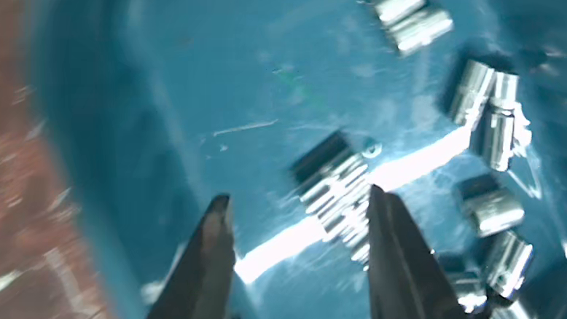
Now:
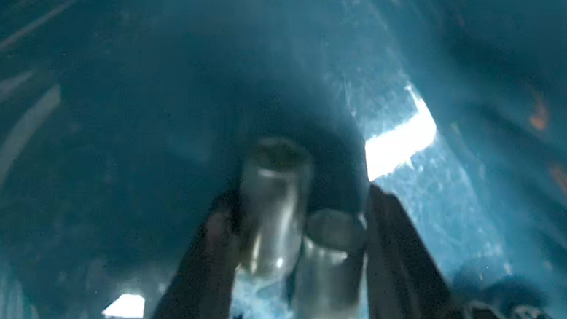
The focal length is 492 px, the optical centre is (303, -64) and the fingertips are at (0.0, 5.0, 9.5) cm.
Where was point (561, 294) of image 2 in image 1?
[519, 55]
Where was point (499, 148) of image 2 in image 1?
out of view
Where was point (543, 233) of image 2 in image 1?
[509, 13]
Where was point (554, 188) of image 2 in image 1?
out of view
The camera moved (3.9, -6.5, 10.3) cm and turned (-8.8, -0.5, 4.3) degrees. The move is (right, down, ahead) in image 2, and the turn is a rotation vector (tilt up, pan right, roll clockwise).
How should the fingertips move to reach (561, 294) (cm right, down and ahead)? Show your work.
In image 1: (519, 55)
Lens distortion: small
Corrected for the turn = (519, 55) rotated by (8.8, 0.5, -4.3) degrees = (525, -39)
Shift in y = -39 - 294 = -333 px
Pixels from centre = -39 - (-64) = 25 px
Depth = (focal length * move down - pixels from centre * move ahead) / shift = (492 * (-6.5) - 25 * 10.3) / (-333) = (-3198 - 257.5) / (-333) = -3455.5 / (-333) = 10.4 cm
Right of the camera ≈ 5.5 cm
Down from the camera ≈ 7.1 cm
Offset = (right, down, depth) - fingertips = (5.5, 7.1, 10.4) - (0.0, 5.0, 9.5) = (5.5, 2.1, 0.9) cm
Between the fingers? no
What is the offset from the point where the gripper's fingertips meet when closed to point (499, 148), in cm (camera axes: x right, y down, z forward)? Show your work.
In image 1: out of view, so can't triangulate
Depth ≈ 9.7 cm
Right of the camera ≈ 3.8 cm
Down from the camera ≈ 3.9 cm
Offset = (right, down, depth) - fingertips = (3.8, 3.9, 9.7) - (0.0, 5.0, 9.5) = (3.8, -1.1, 0.2) cm
Between the fingers? maybe
